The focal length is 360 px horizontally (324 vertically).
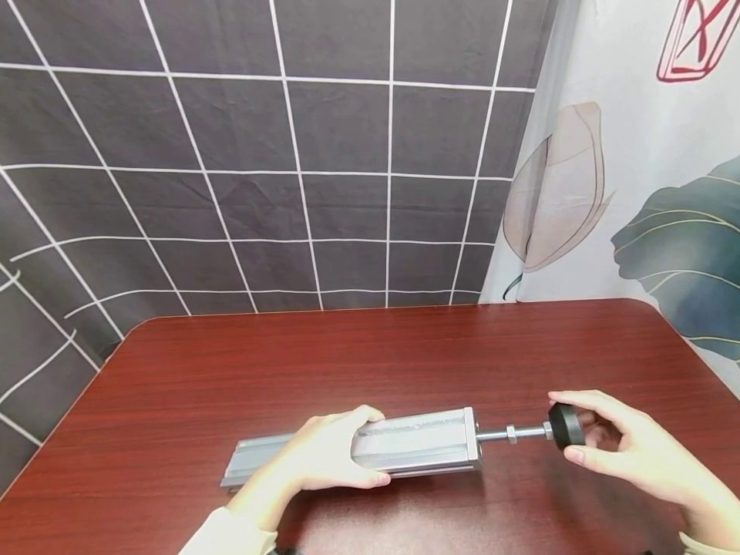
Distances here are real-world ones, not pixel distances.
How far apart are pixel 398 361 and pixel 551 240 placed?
0.341m

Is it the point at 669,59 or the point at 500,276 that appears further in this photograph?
the point at 500,276

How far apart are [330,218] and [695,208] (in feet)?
1.903

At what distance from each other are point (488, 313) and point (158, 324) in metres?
0.621

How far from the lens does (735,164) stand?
18.65 inches

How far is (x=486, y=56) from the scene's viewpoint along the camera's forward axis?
41.1 cm

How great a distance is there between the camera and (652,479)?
0.280 m

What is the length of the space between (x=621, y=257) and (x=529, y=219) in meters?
0.190

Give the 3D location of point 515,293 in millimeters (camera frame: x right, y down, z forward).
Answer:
(285, 35, 678)

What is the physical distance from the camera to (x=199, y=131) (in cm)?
47.9

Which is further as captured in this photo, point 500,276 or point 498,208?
point 500,276

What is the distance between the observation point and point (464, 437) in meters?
0.367

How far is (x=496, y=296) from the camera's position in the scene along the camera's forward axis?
68.8 cm

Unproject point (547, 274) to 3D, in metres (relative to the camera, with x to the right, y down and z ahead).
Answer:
(0.328, -0.007, 0.638)

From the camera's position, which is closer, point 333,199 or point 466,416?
point 466,416

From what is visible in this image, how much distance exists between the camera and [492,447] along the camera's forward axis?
482mm

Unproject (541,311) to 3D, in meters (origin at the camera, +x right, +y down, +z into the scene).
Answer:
(0.339, 0.074, 0.683)

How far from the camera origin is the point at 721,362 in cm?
51.4

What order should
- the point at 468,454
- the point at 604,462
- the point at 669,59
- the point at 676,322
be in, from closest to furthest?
the point at 604,462 < the point at 468,454 < the point at 669,59 < the point at 676,322

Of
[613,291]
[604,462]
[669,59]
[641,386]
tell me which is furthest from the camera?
[613,291]

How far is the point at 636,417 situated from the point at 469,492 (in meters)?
0.232

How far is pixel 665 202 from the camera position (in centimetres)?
54.0

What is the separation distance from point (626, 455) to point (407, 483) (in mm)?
267
